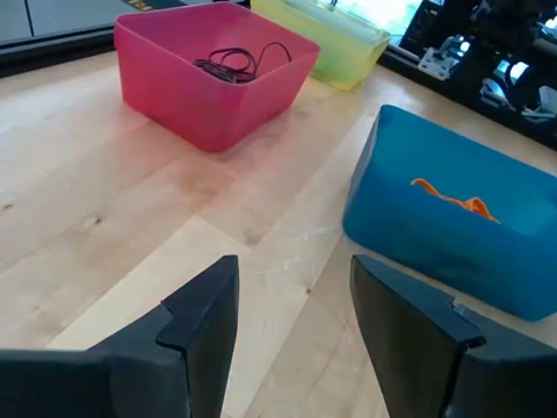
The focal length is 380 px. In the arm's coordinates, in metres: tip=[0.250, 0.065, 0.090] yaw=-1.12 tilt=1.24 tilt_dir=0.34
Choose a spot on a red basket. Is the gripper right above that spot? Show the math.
Red basket: pixel (212, 110)
Where the gripper would land: (217, 416)
Gap right in the picture ≈ -0.033 m
Gap up in the picture ≈ 0.199 m
Picture right, in the arm's axes = (cos(yaw), sin(yaw)) = (cos(-1.12), sin(-1.12)) = (0.436, -0.900)
Picture up, in the arm's axes = (-sin(yaw), cos(yaw)) = (0.900, 0.436)
Move = gap right × picture right + gap up × picture up = -0.033 × (0.436, -0.900) + 0.199 × (0.900, 0.436) = (0.165, 0.116) m
New position = tip + move = (0.250, 0.065) + (0.165, 0.116) = (0.415, 0.181) m
Length of the move = √(0.165² + 0.116²) = 0.202 m
Lined up (within 0.02 m)? 0.202 ≥ 0.02, so no
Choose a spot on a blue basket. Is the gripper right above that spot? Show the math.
Blue basket: pixel (537, 261)
Where the gripper would land: (217, 416)
Gap right in the picture ≈ 0.192 m
Gap up in the picture ≈ 0.095 m
Picture right, in the arm's axes = (cos(yaw), sin(yaw)) = (cos(-1.12), sin(-1.12)) = (0.436, -0.900)
Picture up, in the arm's axes = (-sin(yaw), cos(yaw)) = (0.900, 0.436)
Move = gap right × picture right + gap up × picture up = 0.192 × (0.436, -0.900) + 0.095 × (0.900, 0.436) = (0.169, -0.131) m
New position = tip + move = (0.250, 0.065) + (0.169, -0.131) = (0.419, -0.066) m
Length of the move = √(0.169² + (-0.131)²) = 0.214 m
Lined up (within 0.02 m)? 0.214 ≥ 0.02, so no
